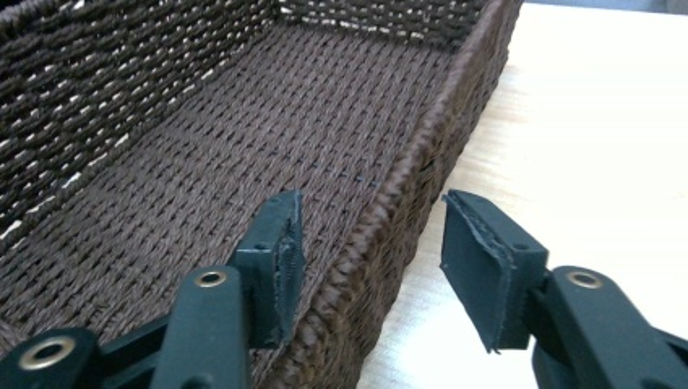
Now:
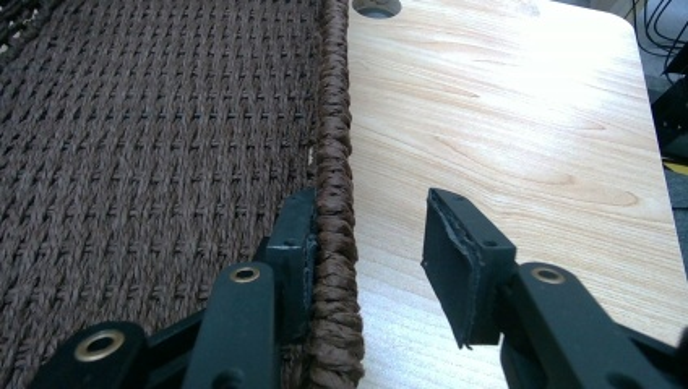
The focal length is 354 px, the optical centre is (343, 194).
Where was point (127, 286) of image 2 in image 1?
hidden
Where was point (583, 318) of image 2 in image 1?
on the gripper
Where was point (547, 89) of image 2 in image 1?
[643, 102]
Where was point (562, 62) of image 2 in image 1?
[656, 73]
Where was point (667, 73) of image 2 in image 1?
out of view
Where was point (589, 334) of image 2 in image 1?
on the gripper
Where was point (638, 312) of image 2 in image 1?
out of view
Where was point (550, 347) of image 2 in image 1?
on the gripper
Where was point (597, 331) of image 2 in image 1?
on the gripper
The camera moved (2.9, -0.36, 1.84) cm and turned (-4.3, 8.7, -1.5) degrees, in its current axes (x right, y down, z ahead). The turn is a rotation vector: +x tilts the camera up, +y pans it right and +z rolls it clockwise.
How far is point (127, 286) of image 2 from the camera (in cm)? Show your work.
Match in image 1: hidden, so can't triangulate
Estimated depth ≈ 17.4 cm
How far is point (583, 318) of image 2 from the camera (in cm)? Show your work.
Match in image 1: it moves with the camera, so can't triangulate
Estimated depth ≈ 5.8 cm
